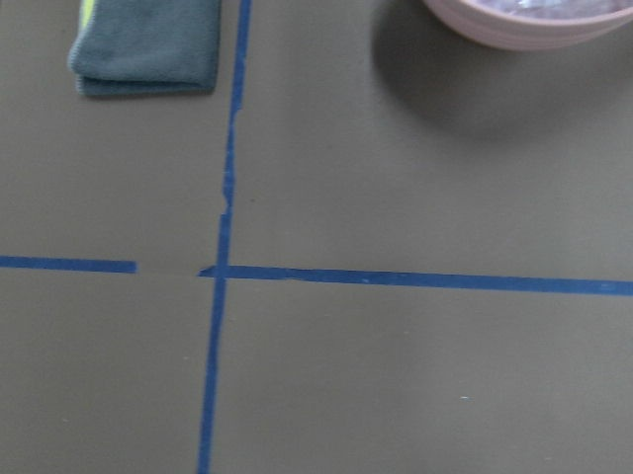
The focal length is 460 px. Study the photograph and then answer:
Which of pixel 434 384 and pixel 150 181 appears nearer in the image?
pixel 434 384

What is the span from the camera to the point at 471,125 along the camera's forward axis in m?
0.34

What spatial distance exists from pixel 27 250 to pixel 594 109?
0.46m

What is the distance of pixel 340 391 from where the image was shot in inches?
13.23

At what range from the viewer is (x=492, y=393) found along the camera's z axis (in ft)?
1.05

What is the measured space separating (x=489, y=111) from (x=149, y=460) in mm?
371

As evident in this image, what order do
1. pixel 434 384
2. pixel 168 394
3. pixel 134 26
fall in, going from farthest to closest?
pixel 134 26
pixel 168 394
pixel 434 384

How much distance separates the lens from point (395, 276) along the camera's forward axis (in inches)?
13.36

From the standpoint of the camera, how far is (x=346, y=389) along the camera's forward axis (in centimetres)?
33.6

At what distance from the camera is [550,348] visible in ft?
1.04

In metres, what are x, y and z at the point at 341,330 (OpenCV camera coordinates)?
(0.018, 0.071, 0.341)

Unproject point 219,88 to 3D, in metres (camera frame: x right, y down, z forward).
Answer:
(-0.081, -0.122, 0.378)

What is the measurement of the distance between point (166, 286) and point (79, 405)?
11.8 centimetres

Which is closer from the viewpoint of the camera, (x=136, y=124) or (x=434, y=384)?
(x=434, y=384)

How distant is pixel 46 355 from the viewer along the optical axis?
374 millimetres

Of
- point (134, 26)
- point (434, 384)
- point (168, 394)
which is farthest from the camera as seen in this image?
point (134, 26)

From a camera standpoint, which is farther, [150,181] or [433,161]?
[150,181]

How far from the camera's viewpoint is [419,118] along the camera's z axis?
35.0cm

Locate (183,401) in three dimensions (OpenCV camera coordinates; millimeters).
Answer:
(-104, 128, 353)

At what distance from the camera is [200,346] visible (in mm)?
355

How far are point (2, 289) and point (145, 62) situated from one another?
0.23 meters

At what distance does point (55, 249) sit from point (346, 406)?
27.1 cm

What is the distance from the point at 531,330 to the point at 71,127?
403mm
